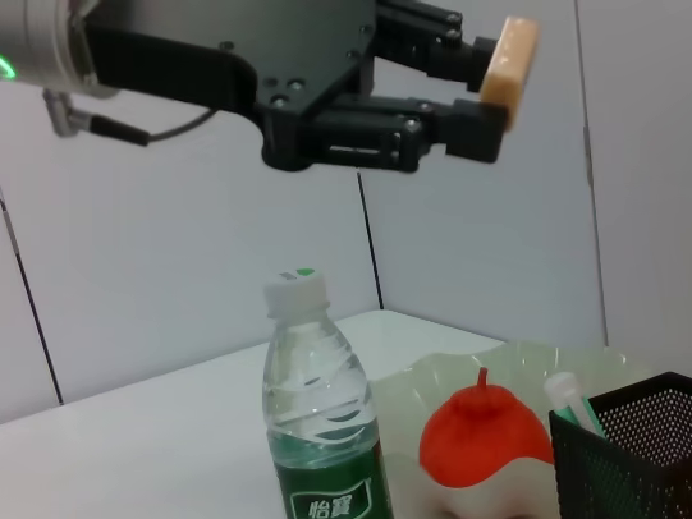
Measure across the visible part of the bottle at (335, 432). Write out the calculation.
Physical size ≈ 5.6 cm
Edges: (271, 445), (376, 424)
Size in the image = √((376 − 271)² + (445 − 424)²) = 107 px
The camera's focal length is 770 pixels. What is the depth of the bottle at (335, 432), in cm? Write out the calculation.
Depth = focal length × physical size / size in the image = 770 × 5.6 / 107 = 40.3 cm
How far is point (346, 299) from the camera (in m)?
1.00
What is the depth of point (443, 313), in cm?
89.8
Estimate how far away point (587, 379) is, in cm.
56.2
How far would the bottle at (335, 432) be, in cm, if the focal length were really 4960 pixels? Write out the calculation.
Depth = focal length × physical size / size in the image = 4960 × 5.6 / 107 = 259.6 cm
